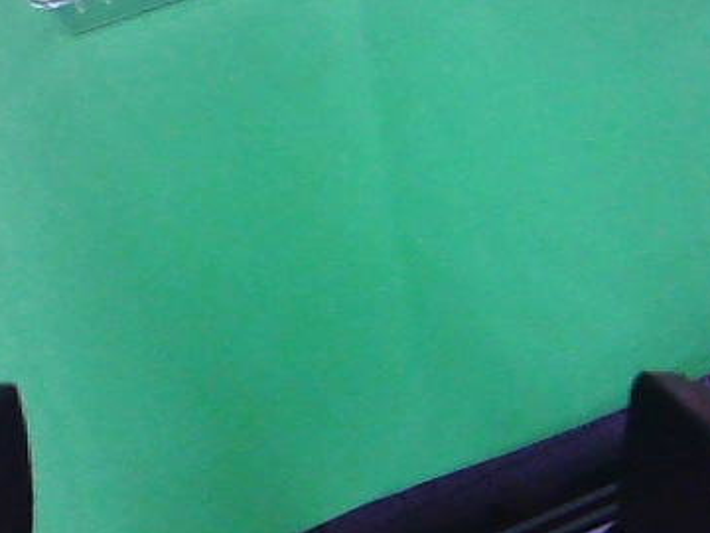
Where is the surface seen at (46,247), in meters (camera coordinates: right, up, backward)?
(-0.119, 0.007, -0.371)

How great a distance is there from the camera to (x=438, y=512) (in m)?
1.072

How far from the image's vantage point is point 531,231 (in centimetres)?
39.3

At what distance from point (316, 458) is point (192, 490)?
4.7 centimetres

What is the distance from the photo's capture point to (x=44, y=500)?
1.176 feet

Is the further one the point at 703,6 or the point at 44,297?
the point at 703,6

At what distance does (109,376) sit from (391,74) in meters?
0.164

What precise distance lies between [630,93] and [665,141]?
0.96 inches

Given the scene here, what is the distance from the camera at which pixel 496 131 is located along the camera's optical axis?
398 millimetres

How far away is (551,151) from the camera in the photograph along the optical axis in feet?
1.310

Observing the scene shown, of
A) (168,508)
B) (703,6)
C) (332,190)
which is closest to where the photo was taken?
(168,508)

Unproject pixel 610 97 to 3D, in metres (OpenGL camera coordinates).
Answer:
(0.106, 0.070, -0.406)

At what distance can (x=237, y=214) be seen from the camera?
1.251ft

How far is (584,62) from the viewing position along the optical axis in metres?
0.407

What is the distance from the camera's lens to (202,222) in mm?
379

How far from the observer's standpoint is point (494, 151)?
39.7 cm

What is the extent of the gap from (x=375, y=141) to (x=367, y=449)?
12.1 centimetres

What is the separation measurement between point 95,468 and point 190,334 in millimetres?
59

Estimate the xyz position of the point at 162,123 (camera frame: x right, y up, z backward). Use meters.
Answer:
(-0.077, 0.057, -0.383)

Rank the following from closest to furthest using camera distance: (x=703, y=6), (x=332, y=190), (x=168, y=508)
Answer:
1. (x=168, y=508)
2. (x=332, y=190)
3. (x=703, y=6)

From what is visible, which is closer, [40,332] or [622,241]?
[40,332]

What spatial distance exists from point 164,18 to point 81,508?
0.192 metres
